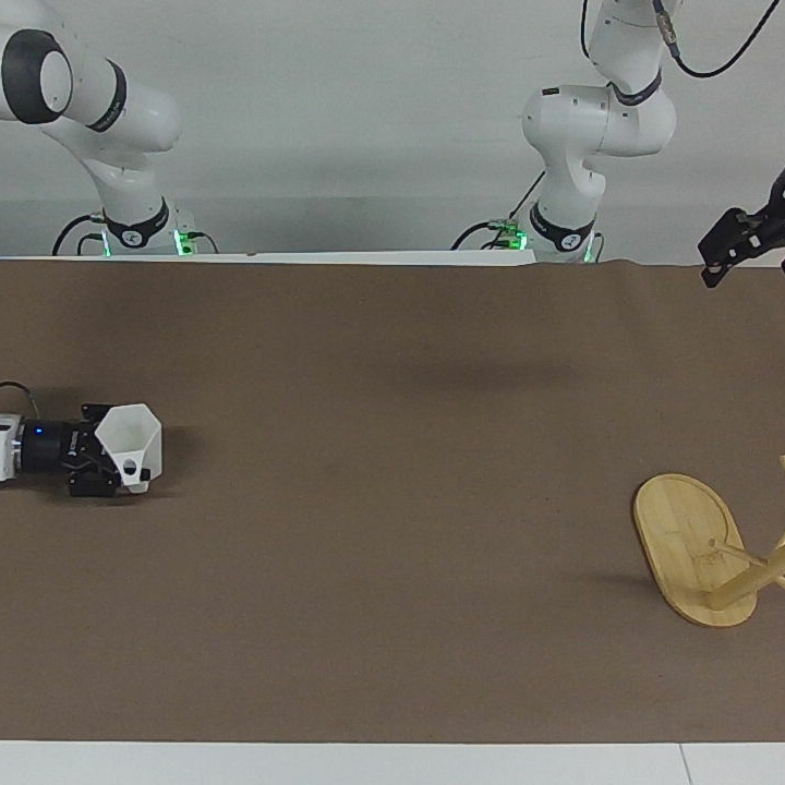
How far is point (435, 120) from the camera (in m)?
1.697
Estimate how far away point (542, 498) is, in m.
0.970
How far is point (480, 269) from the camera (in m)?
1.244
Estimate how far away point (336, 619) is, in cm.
86.3
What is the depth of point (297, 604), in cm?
87.4
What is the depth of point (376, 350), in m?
1.128
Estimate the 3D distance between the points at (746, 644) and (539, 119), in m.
0.842
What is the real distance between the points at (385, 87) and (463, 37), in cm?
20.9
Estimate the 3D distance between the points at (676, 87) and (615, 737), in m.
1.527
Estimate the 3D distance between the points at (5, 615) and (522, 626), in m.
0.663
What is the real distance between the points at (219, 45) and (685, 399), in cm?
123.5
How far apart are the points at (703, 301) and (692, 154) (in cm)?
82.9
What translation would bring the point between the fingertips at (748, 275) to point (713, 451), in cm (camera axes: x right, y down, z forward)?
12.2, 21.8, 29.0
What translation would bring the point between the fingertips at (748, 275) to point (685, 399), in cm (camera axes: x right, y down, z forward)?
10.7, 13.9, 34.3
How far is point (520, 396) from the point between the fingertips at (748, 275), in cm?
40.4
